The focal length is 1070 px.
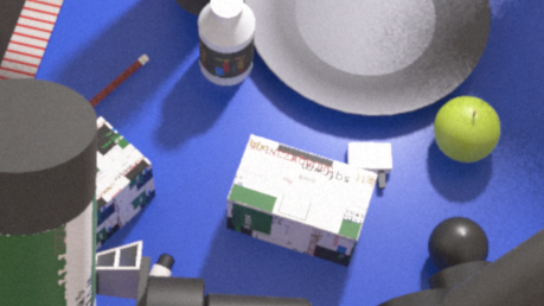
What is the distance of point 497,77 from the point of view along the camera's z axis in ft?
3.623

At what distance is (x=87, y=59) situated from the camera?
3.579 feet

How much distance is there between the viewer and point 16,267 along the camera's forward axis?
540mm

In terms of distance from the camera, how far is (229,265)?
39.70 inches

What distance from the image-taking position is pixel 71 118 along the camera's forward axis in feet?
1.765

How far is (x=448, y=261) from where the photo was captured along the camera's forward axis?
973mm

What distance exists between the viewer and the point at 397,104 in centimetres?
106.3

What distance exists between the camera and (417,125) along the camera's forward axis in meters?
1.077
